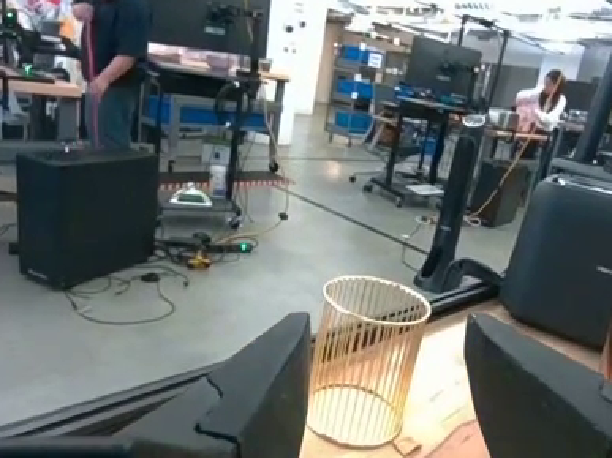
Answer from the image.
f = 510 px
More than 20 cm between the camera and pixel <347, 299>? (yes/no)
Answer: Yes
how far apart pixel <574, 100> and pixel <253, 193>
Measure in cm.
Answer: 300.8 cm
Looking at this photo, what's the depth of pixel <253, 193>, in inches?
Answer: 178.8 in
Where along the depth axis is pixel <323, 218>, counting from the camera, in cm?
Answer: 407.5 cm
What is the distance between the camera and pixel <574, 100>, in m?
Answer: 4.490 m
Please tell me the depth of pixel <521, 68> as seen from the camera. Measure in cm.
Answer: 500.4 cm
